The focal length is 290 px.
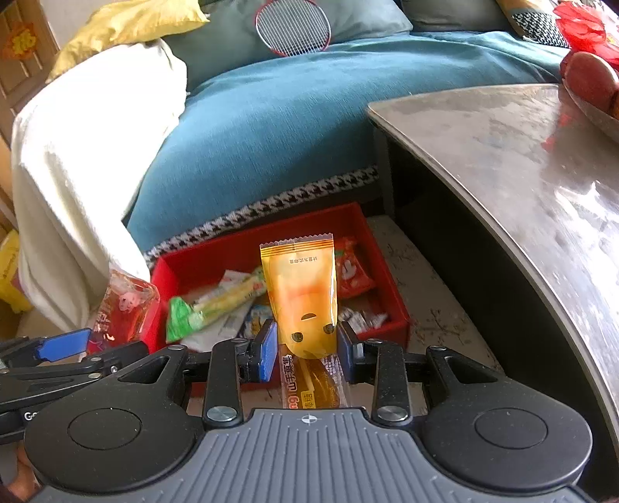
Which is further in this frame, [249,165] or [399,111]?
[249,165]

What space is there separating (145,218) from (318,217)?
0.23 meters

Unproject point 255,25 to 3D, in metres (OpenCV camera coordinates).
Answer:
(-0.145, -0.642, 0.581)

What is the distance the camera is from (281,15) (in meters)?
0.58

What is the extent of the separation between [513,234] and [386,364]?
5.36 inches

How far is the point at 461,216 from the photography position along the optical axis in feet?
0.70

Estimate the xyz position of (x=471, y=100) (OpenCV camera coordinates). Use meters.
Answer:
(0.201, -0.201, 0.276)

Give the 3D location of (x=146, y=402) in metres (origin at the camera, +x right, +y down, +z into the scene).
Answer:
(-0.039, 0.034, 0.055)

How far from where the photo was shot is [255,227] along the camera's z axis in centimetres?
36.7

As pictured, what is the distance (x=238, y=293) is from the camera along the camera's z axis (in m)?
0.34

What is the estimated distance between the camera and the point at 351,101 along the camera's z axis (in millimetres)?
318

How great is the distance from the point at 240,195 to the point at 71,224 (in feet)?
0.76

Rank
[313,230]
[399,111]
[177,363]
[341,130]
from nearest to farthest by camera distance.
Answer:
[177,363]
[399,111]
[341,130]
[313,230]

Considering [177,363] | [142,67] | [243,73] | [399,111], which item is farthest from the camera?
[243,73]

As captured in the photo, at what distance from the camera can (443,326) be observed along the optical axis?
0.908 feet

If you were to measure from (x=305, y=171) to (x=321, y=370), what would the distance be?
26.6 centimetres

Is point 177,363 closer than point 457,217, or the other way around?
point 177,363

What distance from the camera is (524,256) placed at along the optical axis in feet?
0.46

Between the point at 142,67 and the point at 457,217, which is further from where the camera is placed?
the point at 142,67

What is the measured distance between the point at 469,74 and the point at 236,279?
1.514 ft

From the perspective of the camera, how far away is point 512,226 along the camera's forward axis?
0.15 meters

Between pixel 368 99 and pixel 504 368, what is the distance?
0.34 metres

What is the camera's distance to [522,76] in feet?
1.04
